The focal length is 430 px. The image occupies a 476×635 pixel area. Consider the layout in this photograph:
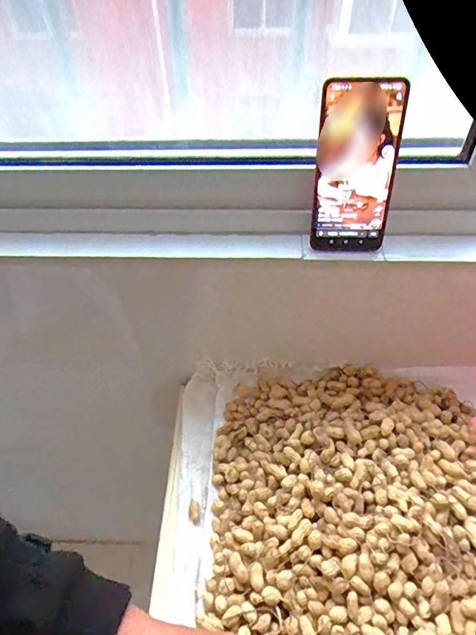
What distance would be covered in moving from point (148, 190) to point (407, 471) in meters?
0.42

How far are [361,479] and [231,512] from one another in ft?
0.50

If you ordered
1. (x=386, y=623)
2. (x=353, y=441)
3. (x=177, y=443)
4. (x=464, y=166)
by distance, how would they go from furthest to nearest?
(x=177, y=443), (x=353, y=441), (x=464, y=166), (x=386, y=623)

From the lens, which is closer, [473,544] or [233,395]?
[473,544]

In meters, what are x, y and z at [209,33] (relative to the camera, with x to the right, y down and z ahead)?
(-0.028, -0.272, 0.411)

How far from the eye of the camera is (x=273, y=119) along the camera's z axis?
1.633 feet

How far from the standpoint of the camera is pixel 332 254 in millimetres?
468

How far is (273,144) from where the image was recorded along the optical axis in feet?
1.52

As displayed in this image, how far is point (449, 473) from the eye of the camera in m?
0.47

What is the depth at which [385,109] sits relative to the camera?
0.39m

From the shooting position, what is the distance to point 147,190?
1.527 feet

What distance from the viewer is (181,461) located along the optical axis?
54.4 centimetres

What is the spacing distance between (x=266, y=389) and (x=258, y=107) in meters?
0.36

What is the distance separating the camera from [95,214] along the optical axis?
49.8 centimetres

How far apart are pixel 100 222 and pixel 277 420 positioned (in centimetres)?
32.9

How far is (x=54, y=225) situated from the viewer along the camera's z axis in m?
0.51

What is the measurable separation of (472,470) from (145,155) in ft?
1.64

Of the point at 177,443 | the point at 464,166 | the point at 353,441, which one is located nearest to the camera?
the point at 464,166

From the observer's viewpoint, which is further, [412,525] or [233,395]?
[233,395]

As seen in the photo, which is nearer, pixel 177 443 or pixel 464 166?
pixel 464 166

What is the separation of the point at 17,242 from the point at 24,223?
24mm

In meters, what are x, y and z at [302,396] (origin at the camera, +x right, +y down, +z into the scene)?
(0.087, 0.107, 0.577)

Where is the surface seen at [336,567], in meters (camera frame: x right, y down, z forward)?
(0.097, 0.246, 0.422)
